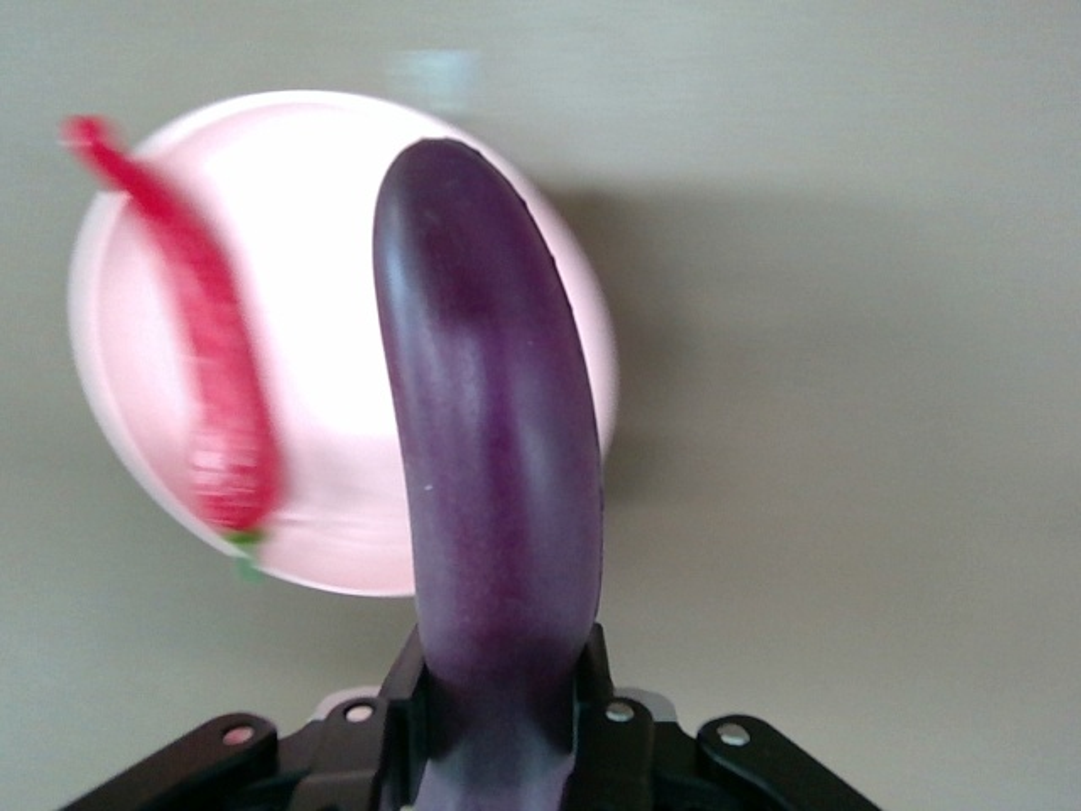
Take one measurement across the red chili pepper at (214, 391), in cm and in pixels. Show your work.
Physical size ≈ 14.5 cm
Edges: (131, 158), (261, 520)
Size in the image = √((261 − 131)² + (520 − 158)²) = 385 px
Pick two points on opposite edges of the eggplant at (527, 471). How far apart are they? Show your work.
Physical size ≈ 3.6 cm
Edges: (406, 482), (600, 466)
Size in the image = √((600 − 406)² + (482 − 466)²) = 195 px
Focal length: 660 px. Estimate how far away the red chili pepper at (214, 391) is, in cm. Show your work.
Distance = focal length × physical size / size in the image = 660 × 14.5 / 385 = 24.9 cm
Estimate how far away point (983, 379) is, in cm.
25.9
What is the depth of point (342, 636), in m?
0.34
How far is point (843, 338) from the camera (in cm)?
25.7
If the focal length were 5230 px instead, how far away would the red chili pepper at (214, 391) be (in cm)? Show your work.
Distance = focal length × physical size / size in the image = 5230 × 14.5 / 385 = 197.0 cm
